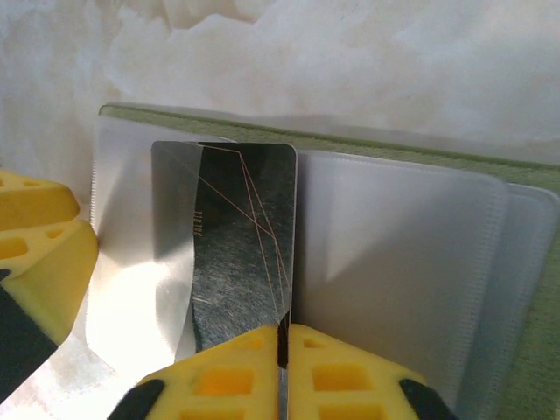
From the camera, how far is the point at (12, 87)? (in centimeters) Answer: Around 17.2 centimeters.
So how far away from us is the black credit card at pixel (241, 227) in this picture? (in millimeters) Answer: Somewhere near 95 millimeters.
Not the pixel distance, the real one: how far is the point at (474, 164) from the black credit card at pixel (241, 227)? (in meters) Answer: Roughly 0.060 meters.
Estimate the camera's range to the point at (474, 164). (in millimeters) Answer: Around 78 millimeters.
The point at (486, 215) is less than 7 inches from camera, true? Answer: Yes.
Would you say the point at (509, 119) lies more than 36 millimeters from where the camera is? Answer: Yes.
